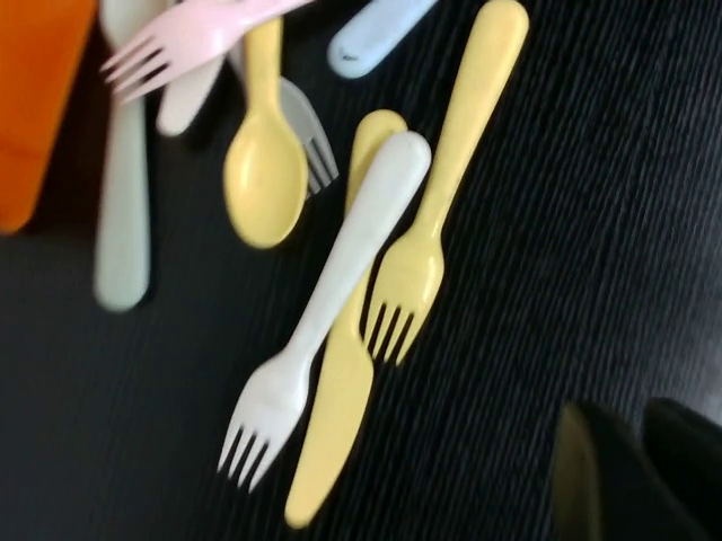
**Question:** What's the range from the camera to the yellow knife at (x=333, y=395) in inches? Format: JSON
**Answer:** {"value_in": 11.4}

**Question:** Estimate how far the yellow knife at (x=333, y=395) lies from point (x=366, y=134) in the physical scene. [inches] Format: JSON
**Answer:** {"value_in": 4.4}

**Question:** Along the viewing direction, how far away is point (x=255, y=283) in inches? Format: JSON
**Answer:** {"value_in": 11.7}

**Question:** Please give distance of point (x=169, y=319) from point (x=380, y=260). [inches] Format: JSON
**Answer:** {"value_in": 3.8}

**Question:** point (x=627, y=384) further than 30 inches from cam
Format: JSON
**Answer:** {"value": false}

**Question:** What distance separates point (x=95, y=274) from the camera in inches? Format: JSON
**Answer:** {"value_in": 11.9}

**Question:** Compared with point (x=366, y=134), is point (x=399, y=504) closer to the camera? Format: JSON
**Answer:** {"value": true}

